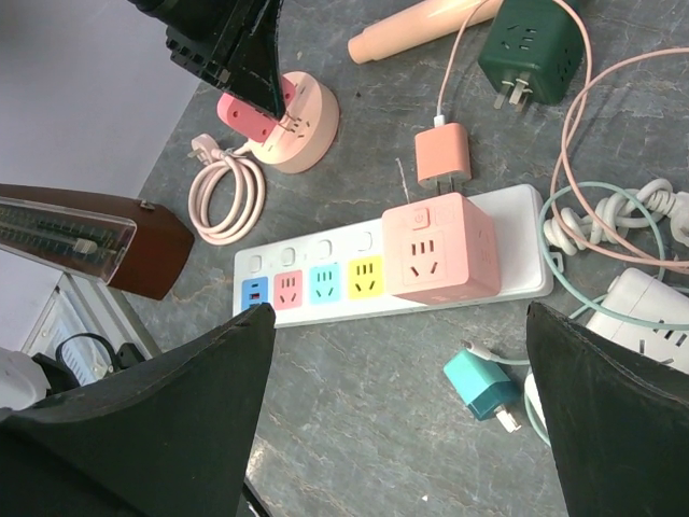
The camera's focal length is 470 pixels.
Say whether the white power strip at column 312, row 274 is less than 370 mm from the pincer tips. Yep
